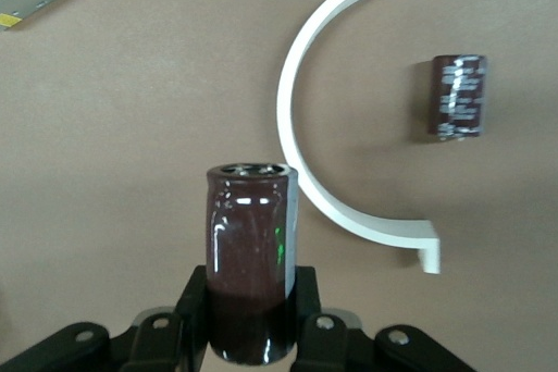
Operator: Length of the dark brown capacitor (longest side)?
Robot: Roughly 0.064 m.
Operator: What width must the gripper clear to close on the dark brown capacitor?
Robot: Around 0.029 m, I'd say.
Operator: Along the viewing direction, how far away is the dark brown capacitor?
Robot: Looks like 0.129 m.
